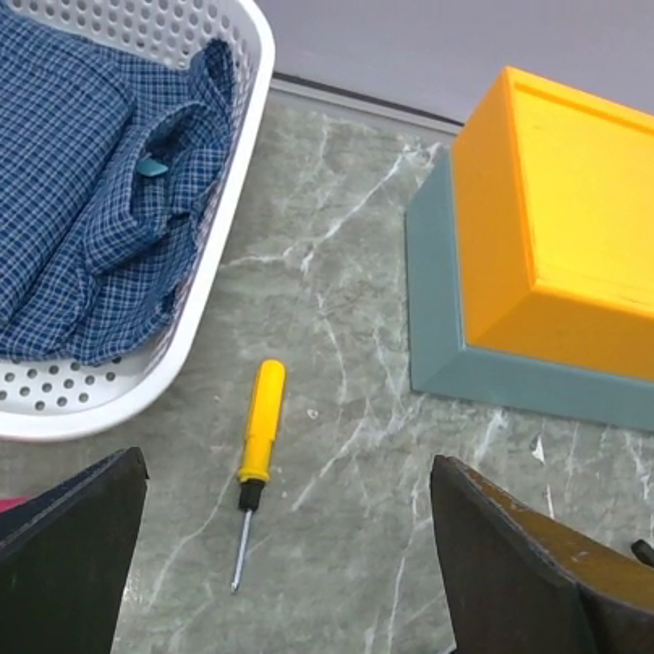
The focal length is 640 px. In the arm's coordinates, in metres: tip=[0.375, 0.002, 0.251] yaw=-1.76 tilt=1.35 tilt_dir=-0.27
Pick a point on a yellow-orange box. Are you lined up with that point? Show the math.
Yellow-orange box: at (635, 246)
Going straight down, the gripper lands at: (170, 601)
Offset right in the picture ≈ 0.227 m
Offset up in the picture ≈ 0.188 m
Picture right, in the arm's axes = (cos(yaw), sin(yaw)) = (cos(-1.76), sin(-1.76)) = (-0.188, -0.982)
Picture up, in the arm's axes = (-sin(yaw), cos(yaw)) = (0.982, -0.188)
Move = offset right * picture right + offset up * picture up = 0.227 * (-0.188, -0.982) + 0.188 * (0.982, -0.188) = (0.142, -0.258) m
Target = tip + move = (0.375, 0.002) + (0.142, -0.258) = (0.517, -0.256) m
Distance to move = sqrt(0.142^2 + (-0.258)^2) = 0.294 m
Lined up (within 0.02 m)? 0.294 >= 0.02, so no
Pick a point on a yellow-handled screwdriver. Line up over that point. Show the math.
Yellow-handled screwdriver: at (269, 389)
Going straight down, the gripper lands at: (170, 601)
Offset right in the picture ≈ 0.046 m
Offset up in the picture ≈ 0.129 m
Picture right, in the arm's axes = (cos(yaw), sin(yaw)) = (cos(-1.76), sin(-1.76)) = (-0.188, -0.982)
Picture up, in the arm's axes = (-sin(yaw), cos(yaw)) = (0.982, -0.188)
Move = offset right * picture right + offset up * picture up = 0.046 * (-0.188, -0.982) + 0.129 * (0.982, -0.188) = (0.118, -0.069) m
Target = tip + move = (0.375, 0.002) + (0.118, -0.069) = (0.493, -0.067) m
Distance to move = sqrt(0.118^2 + (-0.069)^2) = 0.137 m
Lined up to begin with (within 0.02 m)? 0.137 >= 0.02, so no
